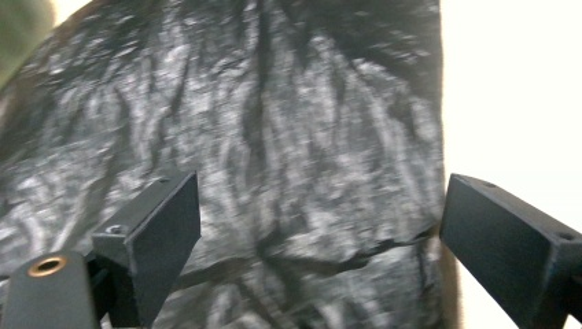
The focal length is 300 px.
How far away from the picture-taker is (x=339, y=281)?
0.360 ft

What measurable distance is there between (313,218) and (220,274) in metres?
0.042

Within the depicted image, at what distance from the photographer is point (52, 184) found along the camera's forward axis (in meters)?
0.129

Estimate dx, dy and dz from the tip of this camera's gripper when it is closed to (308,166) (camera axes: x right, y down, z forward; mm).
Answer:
(-1, -6, 18)

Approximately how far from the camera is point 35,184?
12.9 centimetres

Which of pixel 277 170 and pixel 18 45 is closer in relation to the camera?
pixel 277 170

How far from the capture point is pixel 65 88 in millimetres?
154

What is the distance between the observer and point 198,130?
5.56 inches

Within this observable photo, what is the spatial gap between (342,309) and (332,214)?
3.5 centimetres

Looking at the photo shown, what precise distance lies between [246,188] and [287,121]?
0.038m

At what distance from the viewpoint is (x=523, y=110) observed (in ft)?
0.478

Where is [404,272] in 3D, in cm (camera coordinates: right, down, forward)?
(4.2, 4.0, 11.0)

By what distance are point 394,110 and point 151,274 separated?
12.0 centimetres

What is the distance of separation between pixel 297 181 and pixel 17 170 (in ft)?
0.407

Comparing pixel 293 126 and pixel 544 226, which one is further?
pixel 293 126

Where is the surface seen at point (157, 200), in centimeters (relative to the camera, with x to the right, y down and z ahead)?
(-3.2, 0.9, 7.2)

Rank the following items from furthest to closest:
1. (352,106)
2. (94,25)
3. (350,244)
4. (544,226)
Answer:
(94,25) → (352,106) → (350,244) → (544,226)

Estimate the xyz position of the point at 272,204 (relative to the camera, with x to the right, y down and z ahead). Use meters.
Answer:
(-0.007, 0.017, 0.123)

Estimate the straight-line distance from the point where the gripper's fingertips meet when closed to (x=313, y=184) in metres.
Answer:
0.015

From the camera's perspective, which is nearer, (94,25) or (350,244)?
(350,244)

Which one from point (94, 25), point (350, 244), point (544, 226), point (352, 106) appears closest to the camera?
point (544, 226)

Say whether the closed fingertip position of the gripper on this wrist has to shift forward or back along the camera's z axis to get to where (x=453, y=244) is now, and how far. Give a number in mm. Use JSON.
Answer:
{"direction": "back", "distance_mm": 24}

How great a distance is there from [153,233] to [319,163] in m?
0.079

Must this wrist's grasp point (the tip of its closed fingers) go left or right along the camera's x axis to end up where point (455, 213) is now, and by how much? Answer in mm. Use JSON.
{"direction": "right", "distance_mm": 39}

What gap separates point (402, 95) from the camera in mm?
144

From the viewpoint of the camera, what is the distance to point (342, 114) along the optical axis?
142 millimetres

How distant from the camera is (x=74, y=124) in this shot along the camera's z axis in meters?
0.144
